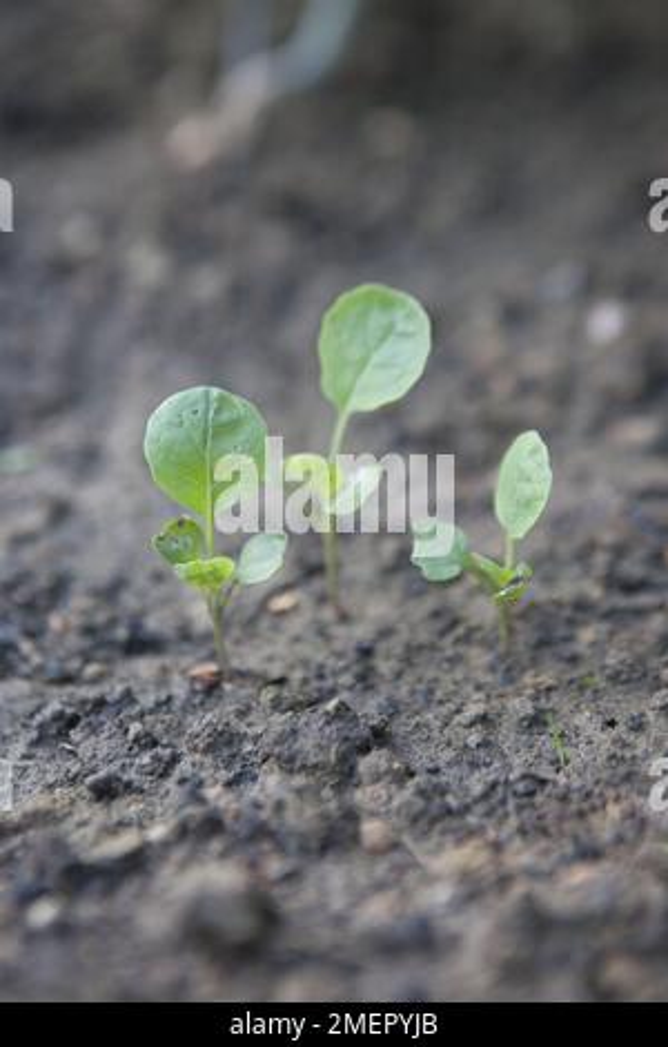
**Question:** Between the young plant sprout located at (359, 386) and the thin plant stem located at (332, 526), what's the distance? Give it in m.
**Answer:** 0.025

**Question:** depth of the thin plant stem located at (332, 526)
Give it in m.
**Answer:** 0.343

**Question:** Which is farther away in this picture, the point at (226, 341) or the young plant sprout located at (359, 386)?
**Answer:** point at (226, 341)

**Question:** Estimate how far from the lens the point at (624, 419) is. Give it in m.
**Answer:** 0.416

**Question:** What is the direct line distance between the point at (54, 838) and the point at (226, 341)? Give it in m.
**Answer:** 0.186

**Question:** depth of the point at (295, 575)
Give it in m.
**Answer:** 0.369

